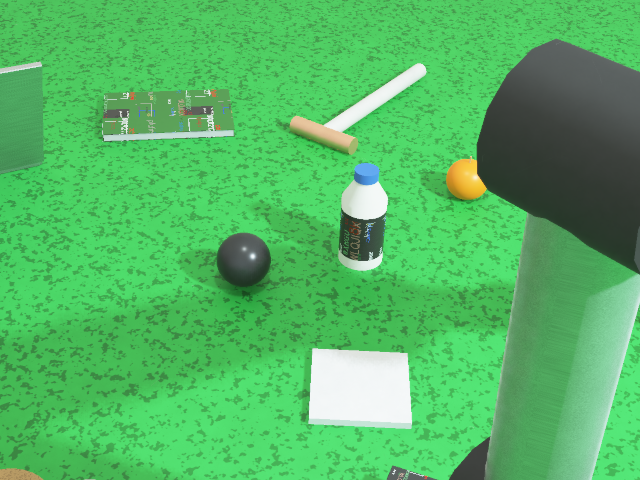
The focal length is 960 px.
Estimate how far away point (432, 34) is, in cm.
182.3
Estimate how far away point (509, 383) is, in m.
0.63
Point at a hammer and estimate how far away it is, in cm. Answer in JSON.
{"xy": [354, 114], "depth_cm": 150.6}
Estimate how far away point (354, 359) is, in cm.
106.9
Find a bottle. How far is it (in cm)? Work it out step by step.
Location: (363, 220)
Endpoints: (358, 269), (367, 163)
Size in the image = √((367 - 358)² + (269 - 163)²) = 106 px
Physical size ≈ 13.8 cm
Depth = focal length × physical size / size in the image = 960 × 13.8 / 106 = 125.0 cm
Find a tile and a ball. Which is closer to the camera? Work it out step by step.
Tile: at (360, 389), depth ≈ 103.1 cm
Ball: at (243, 259), depth ≈ 113.6 cm
Comparison: 103.1 < 113.6
Closer: tile
